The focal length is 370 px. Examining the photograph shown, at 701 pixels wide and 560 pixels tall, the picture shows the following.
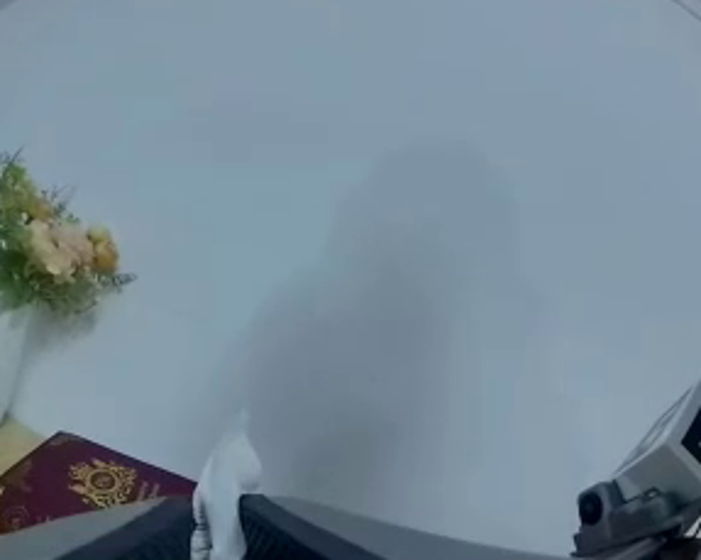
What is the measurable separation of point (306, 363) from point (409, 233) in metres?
0.20

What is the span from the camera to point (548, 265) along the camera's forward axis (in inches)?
19.91

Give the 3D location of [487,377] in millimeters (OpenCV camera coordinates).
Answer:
(168, 113, 454)

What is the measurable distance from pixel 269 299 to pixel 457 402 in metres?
0.25

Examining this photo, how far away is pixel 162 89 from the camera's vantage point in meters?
0.48

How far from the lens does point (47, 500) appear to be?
0.19 metres

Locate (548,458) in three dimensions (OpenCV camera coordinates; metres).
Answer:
(0.260, 0.211, 0.442)

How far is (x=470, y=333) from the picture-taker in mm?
463

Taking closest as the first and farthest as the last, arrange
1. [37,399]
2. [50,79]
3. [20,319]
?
[20,319], [37,399], [50,79]

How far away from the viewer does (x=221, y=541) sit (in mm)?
89

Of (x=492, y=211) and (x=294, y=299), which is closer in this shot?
(x=294, y=299)

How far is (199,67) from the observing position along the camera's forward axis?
500mm

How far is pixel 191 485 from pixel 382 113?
54.1 cm

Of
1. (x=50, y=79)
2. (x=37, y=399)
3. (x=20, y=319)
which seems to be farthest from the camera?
(x=50, y=79)

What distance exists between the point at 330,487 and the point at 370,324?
19.5 cm

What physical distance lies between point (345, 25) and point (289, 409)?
1.913ft

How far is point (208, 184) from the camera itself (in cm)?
45.4

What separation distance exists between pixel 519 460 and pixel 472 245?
0.879ft

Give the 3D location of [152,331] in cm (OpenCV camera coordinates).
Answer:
(-23.6, 6.1, 39.8)

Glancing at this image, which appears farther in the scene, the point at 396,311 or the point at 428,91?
the point at 428,91

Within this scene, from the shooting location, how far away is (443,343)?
0.46 meters

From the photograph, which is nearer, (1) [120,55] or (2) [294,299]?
(2) [294,299]

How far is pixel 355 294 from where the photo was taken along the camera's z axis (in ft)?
1.48
